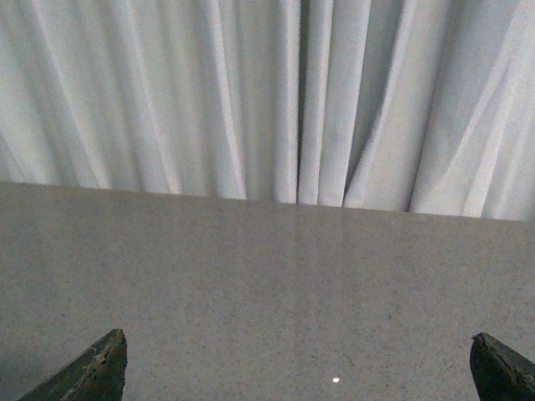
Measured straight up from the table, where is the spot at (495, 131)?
~137 millimetres
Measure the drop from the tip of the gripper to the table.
~231 millimetres
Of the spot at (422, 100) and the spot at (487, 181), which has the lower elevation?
the spot at (487, 181)
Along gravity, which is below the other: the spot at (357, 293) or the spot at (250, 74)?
the spot at (357, 293)
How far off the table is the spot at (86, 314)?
~0 millimetres
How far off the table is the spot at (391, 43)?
~239 millimetres
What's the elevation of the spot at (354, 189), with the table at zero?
~35 millimetres
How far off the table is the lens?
~305 millimetres
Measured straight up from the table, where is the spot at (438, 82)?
~192 millimetres
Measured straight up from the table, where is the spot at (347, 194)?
~24 millimetres
